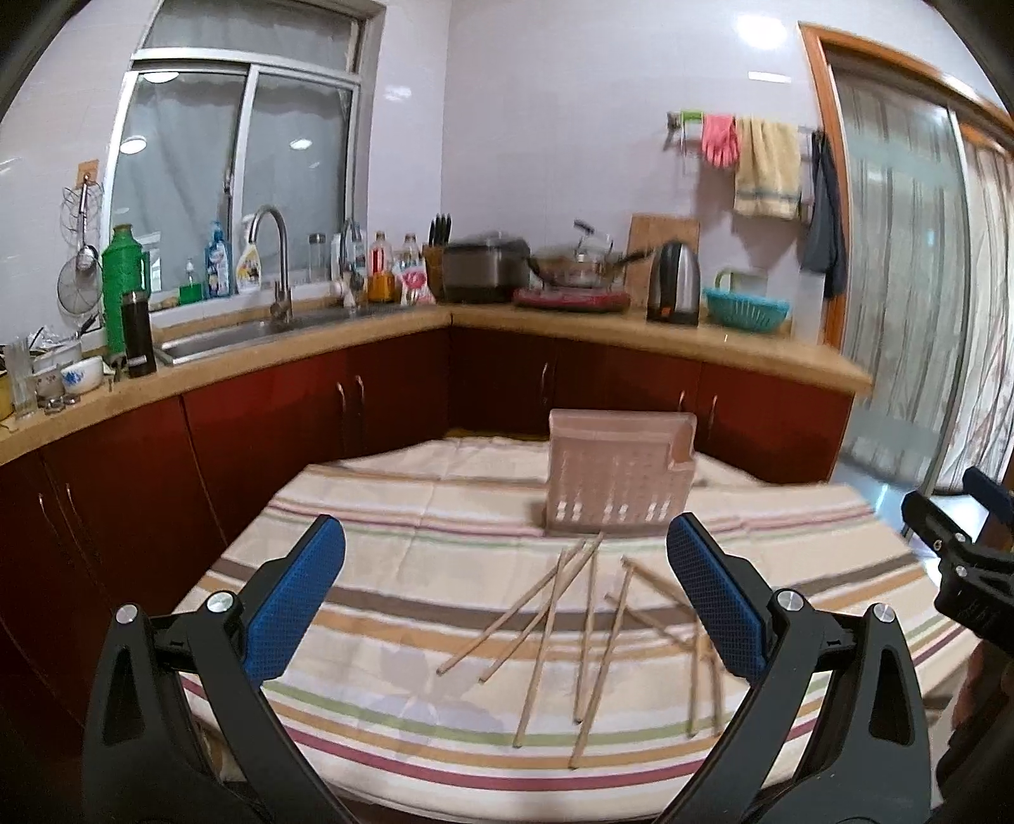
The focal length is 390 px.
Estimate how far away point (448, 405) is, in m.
1.209
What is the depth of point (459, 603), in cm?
36.4
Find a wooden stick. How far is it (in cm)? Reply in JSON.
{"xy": [618, 622], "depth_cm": 33.0}
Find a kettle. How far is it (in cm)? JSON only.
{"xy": [673, 296], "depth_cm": 90.5}
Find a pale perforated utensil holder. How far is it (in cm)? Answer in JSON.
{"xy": [621, 470], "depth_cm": 42.7}
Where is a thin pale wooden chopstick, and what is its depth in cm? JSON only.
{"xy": [519, 605], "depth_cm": 35.9}
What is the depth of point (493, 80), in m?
1.338
